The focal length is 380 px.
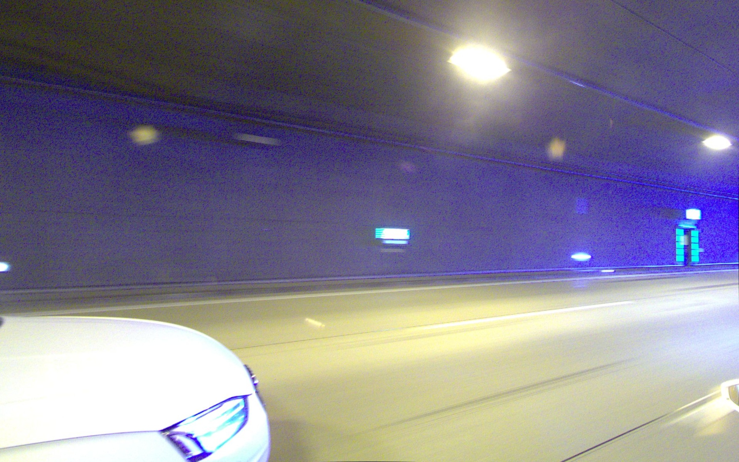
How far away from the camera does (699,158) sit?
16452 mm

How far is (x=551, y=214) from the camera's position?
16.4 metres

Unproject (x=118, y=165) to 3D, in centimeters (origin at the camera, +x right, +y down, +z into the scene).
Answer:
(-571, -147, 852)

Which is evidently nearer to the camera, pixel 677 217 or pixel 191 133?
pixel 191 133

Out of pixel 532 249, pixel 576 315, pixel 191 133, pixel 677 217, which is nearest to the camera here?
pixel 576 315

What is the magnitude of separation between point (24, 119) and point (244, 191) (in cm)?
447

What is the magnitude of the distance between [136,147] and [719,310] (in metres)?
13.3

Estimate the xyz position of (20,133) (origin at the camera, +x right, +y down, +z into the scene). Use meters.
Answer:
(-7.10, -1.93, 7.64)

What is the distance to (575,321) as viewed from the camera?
21.7 feet

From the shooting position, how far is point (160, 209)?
893cm

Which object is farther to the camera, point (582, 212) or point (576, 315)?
point (582, 212)

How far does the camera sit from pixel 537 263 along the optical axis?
15.8 metres

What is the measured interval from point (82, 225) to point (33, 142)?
181 centimetres

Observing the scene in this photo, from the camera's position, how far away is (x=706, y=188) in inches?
907

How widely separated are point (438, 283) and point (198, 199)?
6.82 m

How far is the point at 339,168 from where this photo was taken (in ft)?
37.1

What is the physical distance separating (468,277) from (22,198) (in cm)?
1146

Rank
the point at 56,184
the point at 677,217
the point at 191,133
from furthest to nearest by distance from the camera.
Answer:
the point at 677,217 > the point at 191,133 > the point at 56,184

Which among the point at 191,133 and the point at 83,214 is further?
the point at 191,133

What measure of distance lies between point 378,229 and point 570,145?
8.30 m

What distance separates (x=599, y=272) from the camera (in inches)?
637

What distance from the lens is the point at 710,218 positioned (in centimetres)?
2405

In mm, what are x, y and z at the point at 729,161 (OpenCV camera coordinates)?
(16114, -3142, 17080)
